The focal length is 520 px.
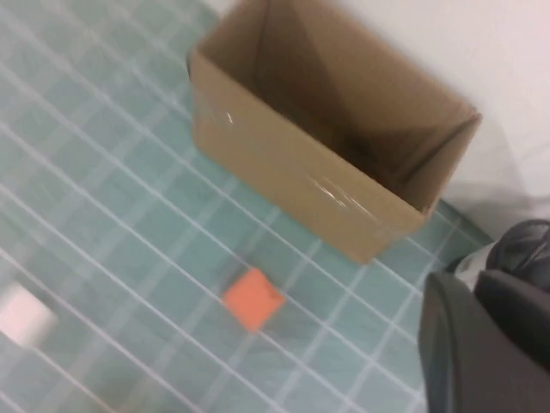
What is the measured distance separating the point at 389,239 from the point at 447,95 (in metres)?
0.121

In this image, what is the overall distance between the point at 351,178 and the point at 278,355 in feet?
0.577

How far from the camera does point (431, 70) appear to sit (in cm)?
41.1

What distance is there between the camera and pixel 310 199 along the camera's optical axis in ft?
1.429

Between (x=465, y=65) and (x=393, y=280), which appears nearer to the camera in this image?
(x=465, y=65)

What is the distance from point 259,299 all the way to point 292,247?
79 mm

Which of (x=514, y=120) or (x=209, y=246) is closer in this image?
(x=514, y=120)

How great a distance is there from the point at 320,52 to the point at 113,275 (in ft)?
0.868

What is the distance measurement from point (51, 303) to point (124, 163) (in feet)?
0.460

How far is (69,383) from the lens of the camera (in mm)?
418

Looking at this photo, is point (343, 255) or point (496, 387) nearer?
point (496, 387)

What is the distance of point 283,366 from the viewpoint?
1.462ft

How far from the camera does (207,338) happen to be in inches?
17.52

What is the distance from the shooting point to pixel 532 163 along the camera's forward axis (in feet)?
1.346

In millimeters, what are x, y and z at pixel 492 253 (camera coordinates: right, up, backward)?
(182, -33, -420)

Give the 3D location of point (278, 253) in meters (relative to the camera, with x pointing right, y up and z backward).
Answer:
(0.010, -0.038, -0.481)

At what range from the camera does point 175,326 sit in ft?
1.459

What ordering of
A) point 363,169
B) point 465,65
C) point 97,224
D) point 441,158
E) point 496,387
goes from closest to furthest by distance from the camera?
point 496,387 < point 465,65 < point 441,158 < point 97,224 < point 363,169

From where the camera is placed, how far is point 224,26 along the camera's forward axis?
0.391 m

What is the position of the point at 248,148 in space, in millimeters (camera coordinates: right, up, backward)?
(-16, 53, -430)

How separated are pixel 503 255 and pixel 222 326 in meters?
0.239

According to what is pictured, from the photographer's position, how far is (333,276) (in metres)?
0.480

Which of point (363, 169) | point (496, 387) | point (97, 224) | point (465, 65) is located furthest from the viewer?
point (363, 169)
